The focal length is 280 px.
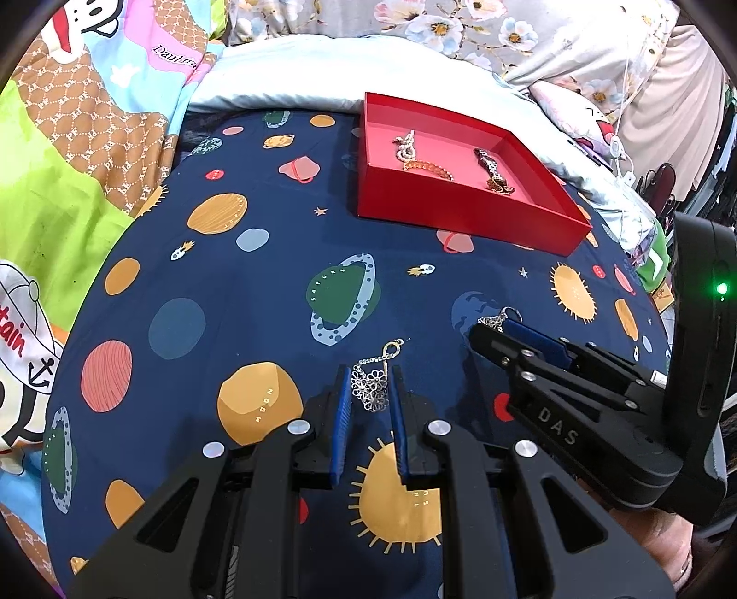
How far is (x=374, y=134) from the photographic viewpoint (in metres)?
0.329

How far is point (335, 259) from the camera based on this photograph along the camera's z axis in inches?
7.69

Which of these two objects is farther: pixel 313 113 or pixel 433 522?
pixel 313 113

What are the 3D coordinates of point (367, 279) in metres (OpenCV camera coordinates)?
(-0.001, -0.013, 0.190)

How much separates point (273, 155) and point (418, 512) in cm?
32.9

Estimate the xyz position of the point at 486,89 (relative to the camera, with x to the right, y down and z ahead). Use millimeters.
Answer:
(408, -727, 718)

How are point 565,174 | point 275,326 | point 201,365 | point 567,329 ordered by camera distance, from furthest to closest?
1. point 565,174
2. point 567,329
3. point 275,326
4. point 201,365

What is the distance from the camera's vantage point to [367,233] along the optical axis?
0.707 ft

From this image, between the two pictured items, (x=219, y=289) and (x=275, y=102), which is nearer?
(x=219, y=289)

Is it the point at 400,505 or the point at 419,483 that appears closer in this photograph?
the point at 419,483

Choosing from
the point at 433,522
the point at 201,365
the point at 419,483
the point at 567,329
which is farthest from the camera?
the point at 567,329

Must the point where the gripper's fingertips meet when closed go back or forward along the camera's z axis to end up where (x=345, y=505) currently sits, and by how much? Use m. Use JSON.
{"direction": "back", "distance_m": 0.020}

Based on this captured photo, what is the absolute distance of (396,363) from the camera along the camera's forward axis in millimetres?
161

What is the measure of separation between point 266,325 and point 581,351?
0.189 meters

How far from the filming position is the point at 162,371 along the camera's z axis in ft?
0.414

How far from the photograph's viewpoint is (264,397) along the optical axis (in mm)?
134

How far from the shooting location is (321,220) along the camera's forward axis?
21.5 centimetres

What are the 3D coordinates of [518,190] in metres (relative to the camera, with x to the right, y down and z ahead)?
(0.202, -0.148, 0.325)

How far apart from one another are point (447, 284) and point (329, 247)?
8.9cm

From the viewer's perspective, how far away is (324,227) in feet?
0.694

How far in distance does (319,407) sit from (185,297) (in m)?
0.125

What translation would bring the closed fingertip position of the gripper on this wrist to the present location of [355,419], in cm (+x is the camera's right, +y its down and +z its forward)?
(-0.7, 2.7, 0.7)

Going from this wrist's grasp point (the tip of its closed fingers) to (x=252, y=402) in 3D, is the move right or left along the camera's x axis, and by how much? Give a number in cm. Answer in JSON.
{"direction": "left", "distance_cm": 6.0}

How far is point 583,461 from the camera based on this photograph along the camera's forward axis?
0.062 metres

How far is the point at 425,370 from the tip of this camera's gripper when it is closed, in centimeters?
4.6

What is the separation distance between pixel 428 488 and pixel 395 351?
0.103 metres

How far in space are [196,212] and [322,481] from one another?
226 millimetres
